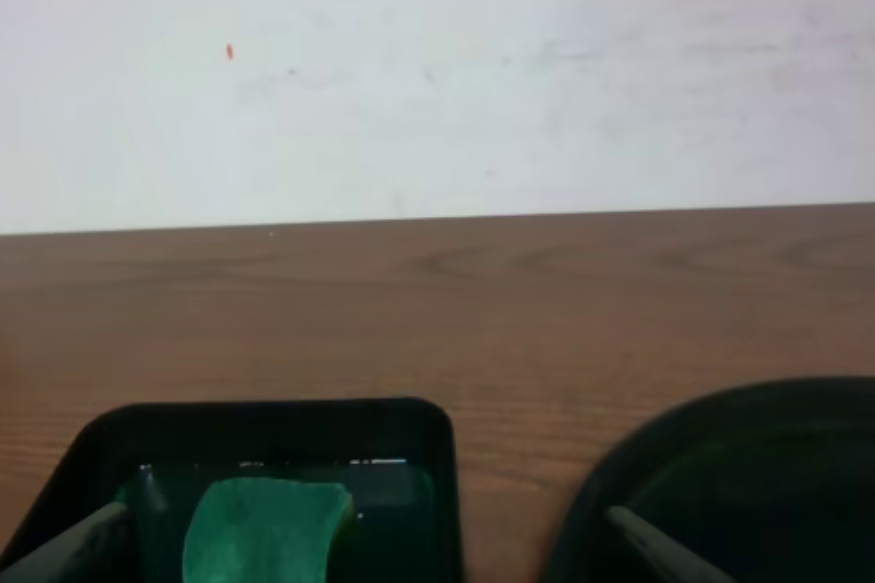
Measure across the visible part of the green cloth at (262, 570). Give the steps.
True span ≈ 5.9 cm
Edges: (183, 570), (325, 570)
Apparent span = 325 - 183 = 142 px
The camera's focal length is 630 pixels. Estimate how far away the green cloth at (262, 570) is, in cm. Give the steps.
Distance from the camera = focal length · true span / apparent span = 630 · 5.9 / 142 = 26.2 cm
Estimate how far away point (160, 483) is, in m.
0.34
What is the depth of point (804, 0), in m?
0.48
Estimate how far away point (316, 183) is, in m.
0.62
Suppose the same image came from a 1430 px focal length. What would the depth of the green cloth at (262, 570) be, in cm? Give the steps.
Distance from the camera = focal length · true span / apparent span = 1430 · 5.9 / 142 = 59.4 cm
